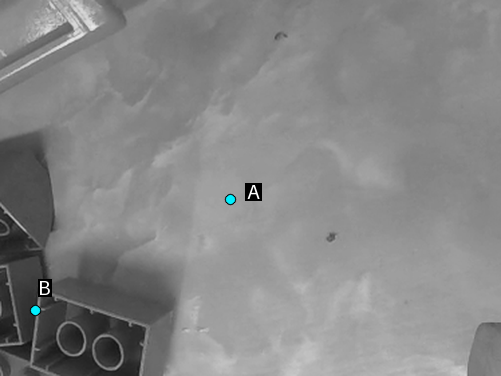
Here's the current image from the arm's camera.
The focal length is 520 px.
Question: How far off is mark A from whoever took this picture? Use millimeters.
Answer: Approximately 193 mm.

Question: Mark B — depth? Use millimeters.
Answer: Approximately 206 mm.

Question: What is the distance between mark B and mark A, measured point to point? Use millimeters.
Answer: Approximately 93 mm.

